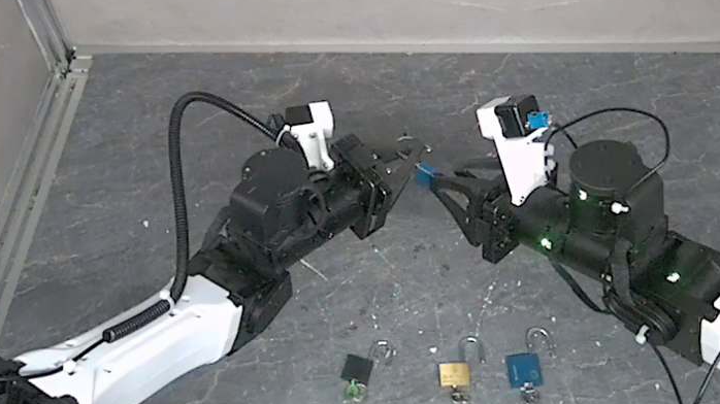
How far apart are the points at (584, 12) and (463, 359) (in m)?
0.604
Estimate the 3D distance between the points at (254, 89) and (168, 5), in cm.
19.2
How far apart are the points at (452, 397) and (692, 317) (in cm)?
39.8
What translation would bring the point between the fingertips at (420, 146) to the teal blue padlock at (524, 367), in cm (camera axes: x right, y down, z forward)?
12.7, 26.4, 9.3
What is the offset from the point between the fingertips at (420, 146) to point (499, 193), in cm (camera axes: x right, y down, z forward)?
6.7, 3.8, -10.9
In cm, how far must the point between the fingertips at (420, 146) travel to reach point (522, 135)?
16.8
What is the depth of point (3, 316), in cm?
94.7
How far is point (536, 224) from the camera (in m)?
0.660
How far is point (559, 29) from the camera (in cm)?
124.0
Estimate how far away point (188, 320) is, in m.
0.570
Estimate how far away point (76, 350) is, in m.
0.499
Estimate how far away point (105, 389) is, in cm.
48.1
